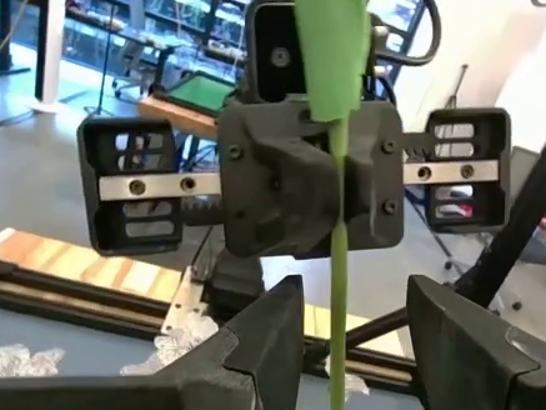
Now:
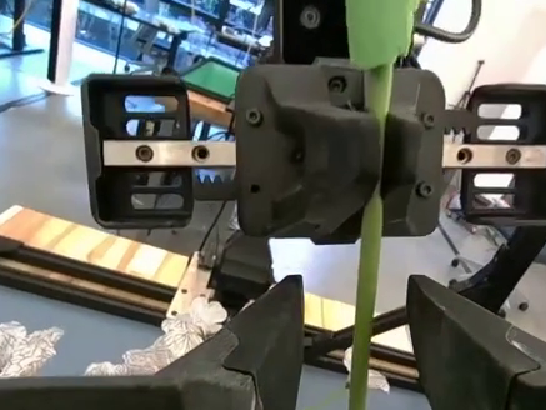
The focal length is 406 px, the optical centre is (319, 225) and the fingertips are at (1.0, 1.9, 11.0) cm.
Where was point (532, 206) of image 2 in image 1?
[488, 214]
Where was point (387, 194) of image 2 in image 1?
[347, 217]
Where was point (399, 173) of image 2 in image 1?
[355, 199]
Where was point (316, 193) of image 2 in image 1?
[294, 215]
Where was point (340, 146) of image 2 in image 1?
[309, 182]
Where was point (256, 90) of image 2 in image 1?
[235, 128]
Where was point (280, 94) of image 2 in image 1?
[256, 133]
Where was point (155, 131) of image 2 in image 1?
[145, 164]
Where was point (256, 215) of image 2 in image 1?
[241, 238]
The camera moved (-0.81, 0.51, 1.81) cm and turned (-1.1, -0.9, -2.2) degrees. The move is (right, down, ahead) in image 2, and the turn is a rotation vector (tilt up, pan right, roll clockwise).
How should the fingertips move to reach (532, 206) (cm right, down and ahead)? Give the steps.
Same point in image 1: (488, 214)
Lens distortion: small
Without the rotation = (488, 214) rotated by (1.1, 0.9, 2.2) degrees = (496, 213)
Disparity in x = 496 - 532 = -36 px
Pixels from centre = 496 - 319 = 177 px
Depth = (focal length * move right - pixels from centre * move ahead) / disparity = (406 * (-0.81) - 177 * 1.81) / (-36) = (-328.86 - 320.37) / (-36) = -649.23 / (-36) = 18.0 cm
Right of the camera ≈ 9.6 cm
Down from the camera ≈ -0.8 cm
From the fingertips = (right, down, depth) - fingertips = (9.6, -0.8, 18.0) - (1.0, 1.9, 11.0) = (8.6, -2.7, 7.0) cm
Would closing now pinch that exact spot? no
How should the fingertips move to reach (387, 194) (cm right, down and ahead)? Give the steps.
Same point in image 1: (347, 217)
Lens distortion: small
Without the rotation = (347, 217) rotated by (1.1, 0.9, 2.2) degrees = (354, 210)
Disparity in x = 354 - 387 = -33 px
Pixels from centre = 354 - 319 = 35 px
Depth = (focal length * move right - pixels from centre * move ahead) / disparity = (406 * (-0.81) - 35 * 1.81) / (-33) = (-328.86 - 63.35) / (-33) = -392.21 / (-33) = 11.9 cm
Right of the camera = (x - centre x) * depth / focal length = (387 - 319) * 11.9 / 406 = 2.0 cm
Down from the camera = (y - centre y) * depth / focal length = (194 - 225) * 11.9 / 406 = -0.9 cm
From the fingertips = (right, down, depth) - fingertips = (2.0, -0.9, 11.9) - (1.0, 1.9, 11.0) = (1.0, -2.8, 0.9) cm
Would closing now pinch that exact spot? no
